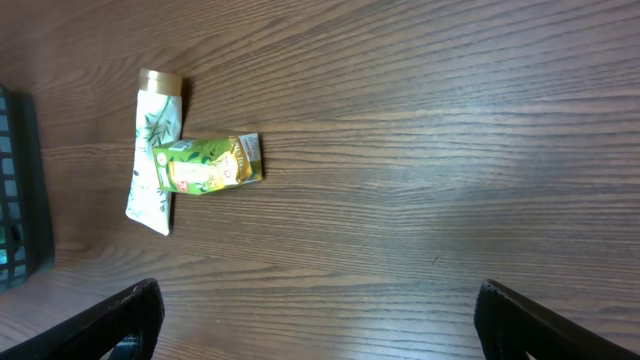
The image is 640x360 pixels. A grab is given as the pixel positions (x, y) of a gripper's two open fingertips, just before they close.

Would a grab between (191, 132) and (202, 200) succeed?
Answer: Yes

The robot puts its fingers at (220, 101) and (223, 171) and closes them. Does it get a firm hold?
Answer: No

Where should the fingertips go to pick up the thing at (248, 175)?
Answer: [[209, 131], [213, 201]]

